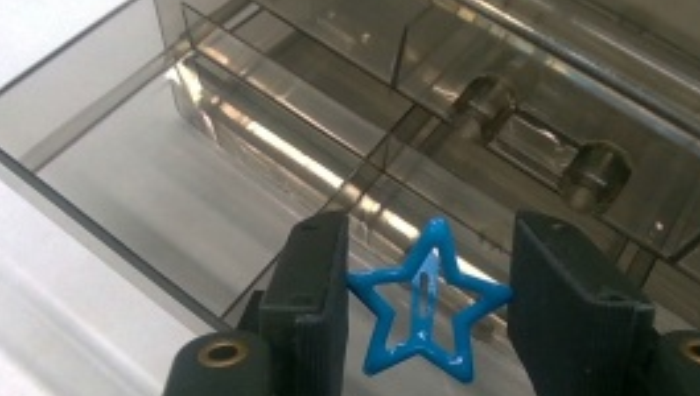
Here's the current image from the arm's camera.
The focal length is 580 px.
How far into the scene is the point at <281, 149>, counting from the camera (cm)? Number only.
19.6
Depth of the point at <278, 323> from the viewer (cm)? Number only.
7.0
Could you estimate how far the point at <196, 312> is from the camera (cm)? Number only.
11.0
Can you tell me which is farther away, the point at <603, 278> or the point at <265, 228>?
point at <265, 228>
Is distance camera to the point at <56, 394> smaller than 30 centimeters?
Yes
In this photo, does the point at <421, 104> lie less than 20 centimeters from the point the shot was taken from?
Yes
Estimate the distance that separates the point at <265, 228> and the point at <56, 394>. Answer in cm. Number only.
7.6
